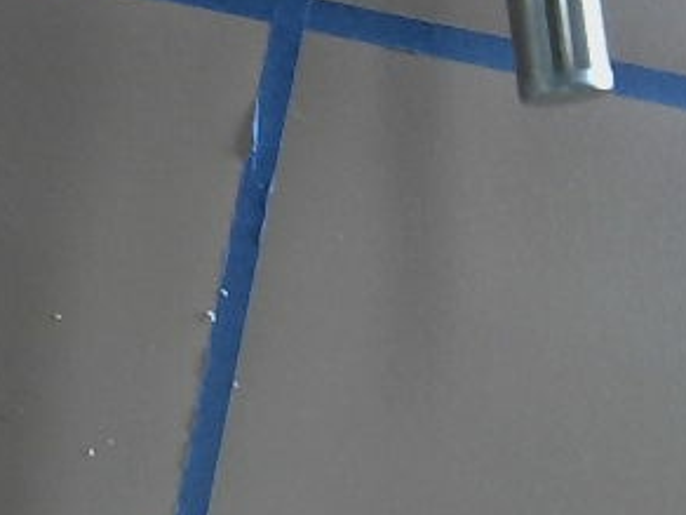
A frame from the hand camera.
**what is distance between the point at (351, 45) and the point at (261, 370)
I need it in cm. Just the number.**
10.4

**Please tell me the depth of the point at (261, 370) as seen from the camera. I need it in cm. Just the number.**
33.9

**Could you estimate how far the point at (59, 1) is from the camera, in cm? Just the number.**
32.1

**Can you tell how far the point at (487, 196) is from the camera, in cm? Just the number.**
34.1

